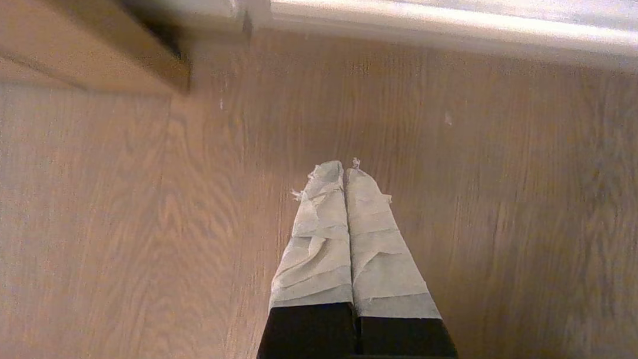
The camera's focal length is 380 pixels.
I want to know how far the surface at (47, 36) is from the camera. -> Roughly 33.7cm from the viewpoint.
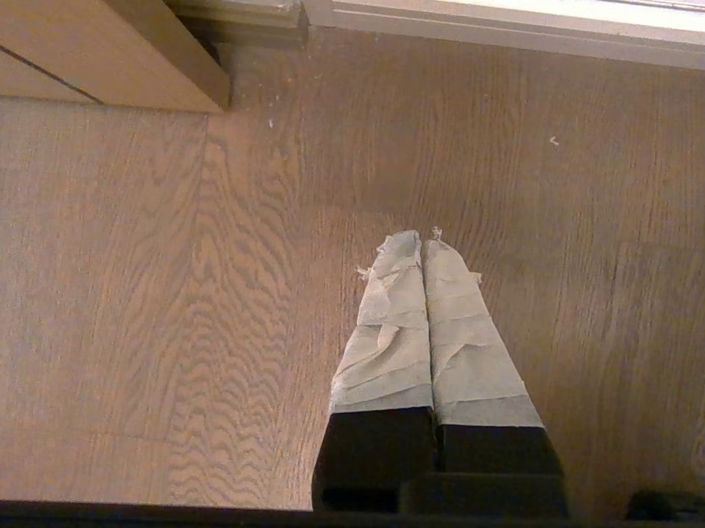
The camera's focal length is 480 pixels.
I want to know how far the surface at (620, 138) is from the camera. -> Roughly 56.2cm from the viewpoint.
